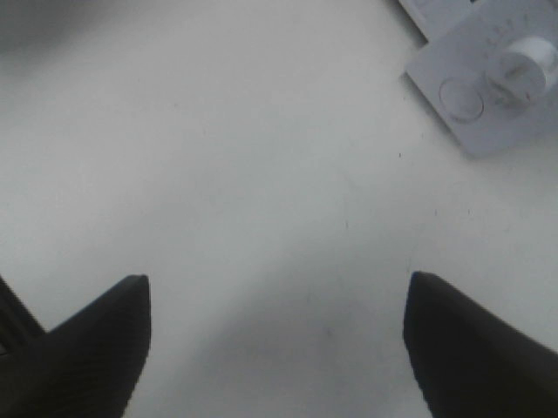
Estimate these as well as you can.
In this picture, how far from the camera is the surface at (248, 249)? Estimated at 30 cm.
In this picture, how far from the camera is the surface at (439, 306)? Estimated at 10 cm.
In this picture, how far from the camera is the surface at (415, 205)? Estimated at 34 cm.
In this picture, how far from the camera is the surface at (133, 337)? Estimated at 10 cm.
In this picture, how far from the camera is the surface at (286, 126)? Estimated at 33 cm.
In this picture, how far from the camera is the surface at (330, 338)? Estimated at 31 cm.
